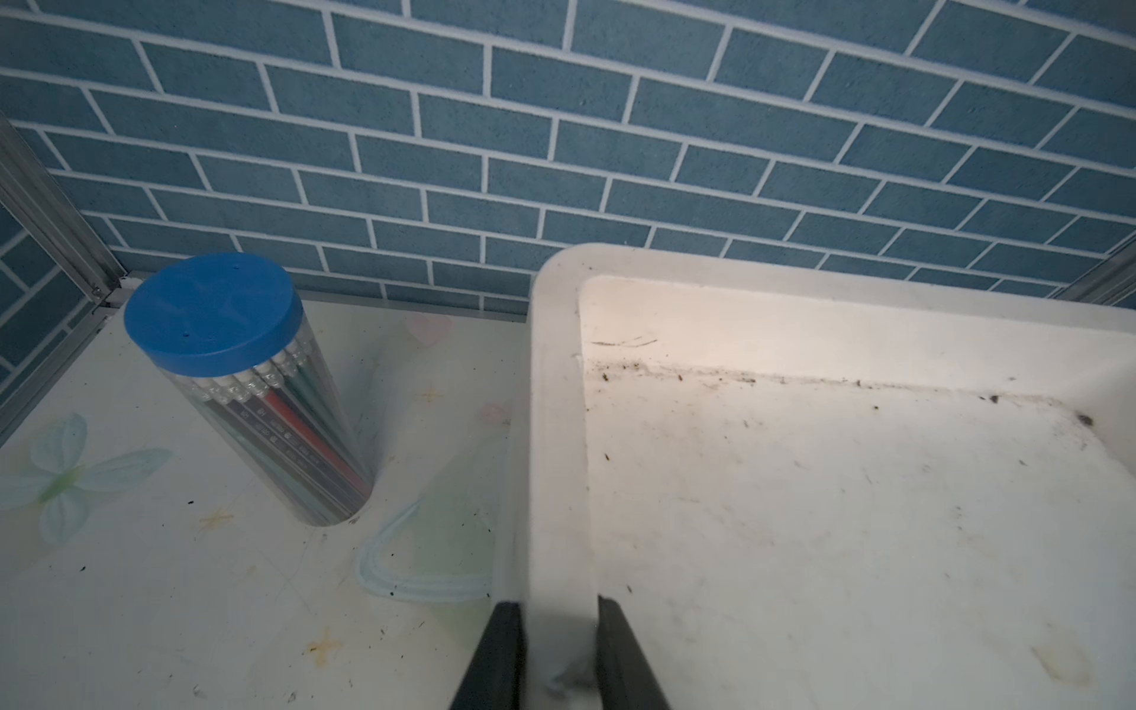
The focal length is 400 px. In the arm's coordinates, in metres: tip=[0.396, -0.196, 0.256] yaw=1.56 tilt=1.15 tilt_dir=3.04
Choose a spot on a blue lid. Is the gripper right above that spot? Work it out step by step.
Blue lid: at (219, 314)
Going straight down, the gripper lands at: (555, 605)
Offset right in the image: about -0.150 m
Offset up in the image: about 0.119 m
Image right, in the arm's axes = (cos(yaw), sin(yaw)) = (cos(1.56), sin(1.56)) = (0.011, 1.000)
Image up, in the arm's axes = (-sin(yaw), cos(yaw)) = (-1.000, 0.011)
Move = offset right * image right + offset up * image up = -0.150 * (0.011, 1.000) + 0.119 * (-1.000, 0.011) = (-0.121, -0.149) m
Goal = tip + move = (0.396, -0.196) + (-0.121, -0.149) = (0.275, -0.345) m
Length of the move = sqrt((-0.121)^2 + (-0.149)^2) = 0.192 m
Lined up (within 0.02 m)? 0.192 >= 0.02, so no
